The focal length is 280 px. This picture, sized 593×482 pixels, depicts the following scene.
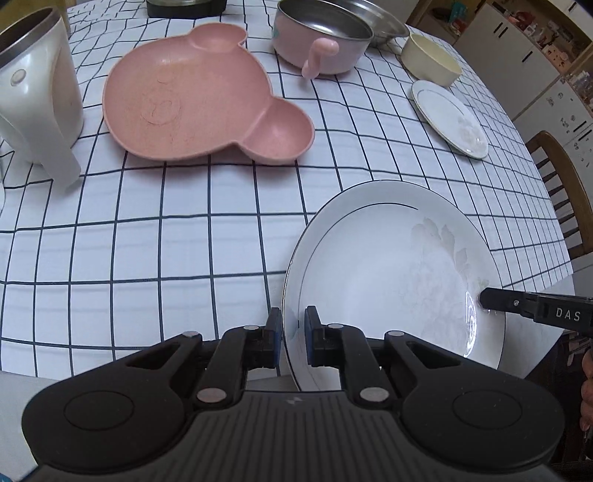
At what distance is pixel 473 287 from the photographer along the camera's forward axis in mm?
213

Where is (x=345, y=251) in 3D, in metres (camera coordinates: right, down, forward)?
(0.036, 0.004, 0.190)

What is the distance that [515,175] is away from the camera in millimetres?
365

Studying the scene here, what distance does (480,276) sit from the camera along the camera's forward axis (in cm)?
21.3

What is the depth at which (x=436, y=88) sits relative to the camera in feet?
1.161

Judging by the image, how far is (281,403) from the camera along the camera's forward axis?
0.185ft

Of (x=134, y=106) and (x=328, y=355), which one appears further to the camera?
(x=134, y=106)

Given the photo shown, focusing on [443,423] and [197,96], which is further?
[197,96]

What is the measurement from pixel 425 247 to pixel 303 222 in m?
0.104

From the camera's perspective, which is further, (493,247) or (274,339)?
(493,247)

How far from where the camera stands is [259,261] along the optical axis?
199mm

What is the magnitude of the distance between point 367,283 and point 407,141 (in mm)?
199

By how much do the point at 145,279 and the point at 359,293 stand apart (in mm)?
151

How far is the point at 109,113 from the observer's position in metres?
0.178

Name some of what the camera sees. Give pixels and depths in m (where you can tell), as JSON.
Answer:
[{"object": "pink handled pot", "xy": [326, 40], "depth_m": 0.210}, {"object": "large white plate", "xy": [374, 274], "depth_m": 0.198}, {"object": "white jug", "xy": [35, 92]}, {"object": "pink bear-shaped divided plate", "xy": [189, 99], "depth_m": 0.231}]

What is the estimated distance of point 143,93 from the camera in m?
0.218

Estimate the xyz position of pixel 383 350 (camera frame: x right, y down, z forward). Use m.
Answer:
(0.033, 0.038, 0.093)

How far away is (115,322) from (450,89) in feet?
1.973
